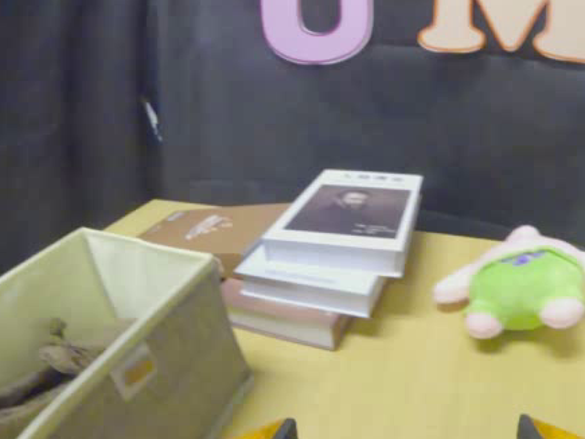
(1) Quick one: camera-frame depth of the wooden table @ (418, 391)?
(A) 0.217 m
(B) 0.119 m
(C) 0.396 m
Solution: C
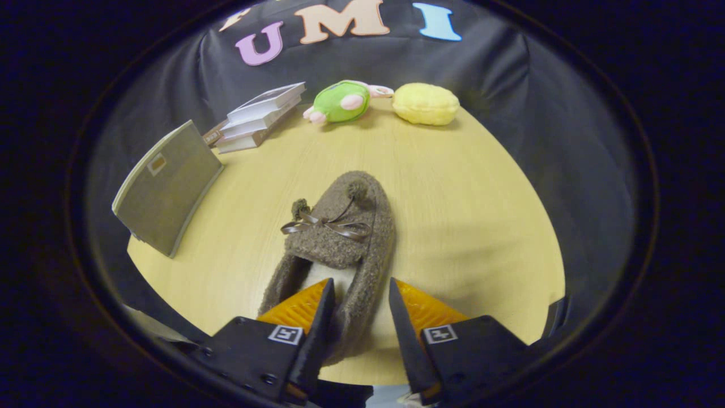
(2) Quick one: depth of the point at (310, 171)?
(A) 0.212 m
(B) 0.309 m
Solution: B
